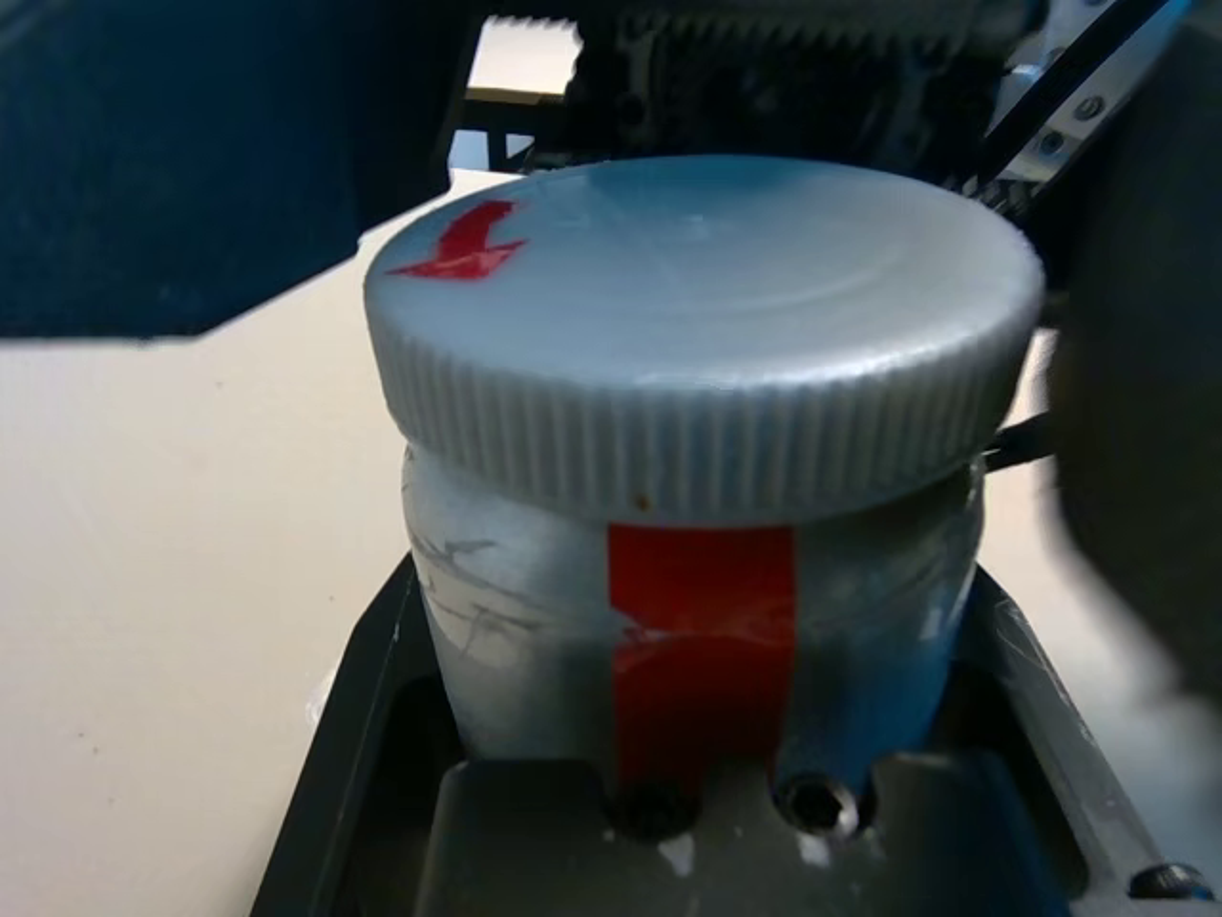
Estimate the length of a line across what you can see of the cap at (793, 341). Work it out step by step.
True size ~ 5.3 cm
Opposite edges: (373, 341), (1028, 341)
Size in the image = 1028 - 373 = 655 px
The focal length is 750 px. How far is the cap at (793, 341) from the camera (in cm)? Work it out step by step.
Distance from the camera = focal length * true size / size in the image = 750 * 5.3 / 655 = 6.1 cm
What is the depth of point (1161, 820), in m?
0.224
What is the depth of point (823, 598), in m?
0.062
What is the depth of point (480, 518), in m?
0.064
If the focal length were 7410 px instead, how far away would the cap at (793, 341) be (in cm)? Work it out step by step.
Distance from the camera = focal length * true size / size in the image = 7410 * 5.3 / 655 = 60.0 cm
